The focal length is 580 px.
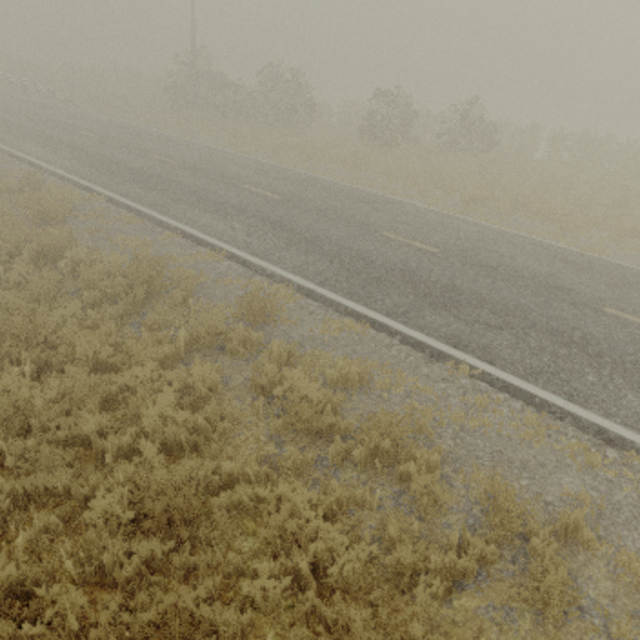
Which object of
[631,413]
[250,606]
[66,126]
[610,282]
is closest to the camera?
[250,606]

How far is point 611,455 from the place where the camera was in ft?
23.7

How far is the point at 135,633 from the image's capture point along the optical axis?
498 cm

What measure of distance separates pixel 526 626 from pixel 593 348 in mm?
5625

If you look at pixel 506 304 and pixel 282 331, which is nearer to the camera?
pixel 282 331

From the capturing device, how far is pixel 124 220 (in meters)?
15.2

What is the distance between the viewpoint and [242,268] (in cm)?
1277

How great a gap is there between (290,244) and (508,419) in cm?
736

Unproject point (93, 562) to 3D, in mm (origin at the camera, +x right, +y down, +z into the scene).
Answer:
(-2091, 2262, 5611)

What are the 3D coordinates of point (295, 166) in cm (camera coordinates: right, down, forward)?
(-91, -612, 2329)

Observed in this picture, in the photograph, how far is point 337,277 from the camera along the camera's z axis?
474 inches

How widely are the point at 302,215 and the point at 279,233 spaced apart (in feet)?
5.53

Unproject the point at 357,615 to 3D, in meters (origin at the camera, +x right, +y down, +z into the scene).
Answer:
(0.30, 2.32, 4.56)

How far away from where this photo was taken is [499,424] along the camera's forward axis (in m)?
7.78

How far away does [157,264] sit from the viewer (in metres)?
11.1

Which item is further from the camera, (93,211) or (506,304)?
(93,211)

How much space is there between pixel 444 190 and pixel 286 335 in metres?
12.2

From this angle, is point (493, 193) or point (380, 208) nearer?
point (380, 208)

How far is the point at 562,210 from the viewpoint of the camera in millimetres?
18534

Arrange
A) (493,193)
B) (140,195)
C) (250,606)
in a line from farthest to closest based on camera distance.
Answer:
1. (493,193)
2. (140,195)
3. (250,606)

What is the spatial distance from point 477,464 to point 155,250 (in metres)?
9.38
